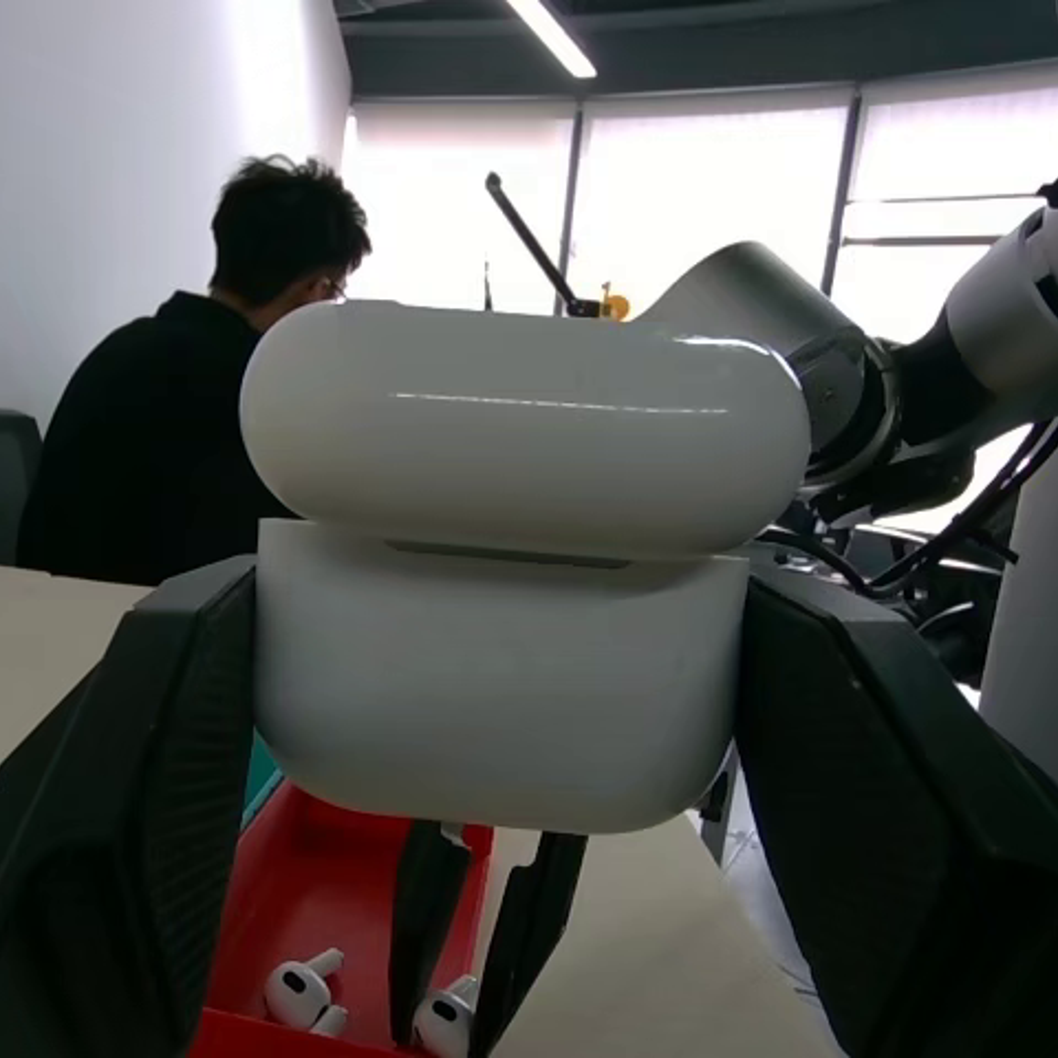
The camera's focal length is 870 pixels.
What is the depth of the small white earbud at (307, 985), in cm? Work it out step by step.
Actual size ≈ 1.9 cm
Opposite edges: (272, 976), (330, 992)
Apparent size = sqrt((330 - 272)^2 + (992 - 976)^2) = 60 px
Distance from the camera = focal length * actual size / apparent size = 870 * 1.9 / 60 = 27.6 cm
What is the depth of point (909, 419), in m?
0.339
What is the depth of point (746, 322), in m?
0.324
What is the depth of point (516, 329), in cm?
8.2
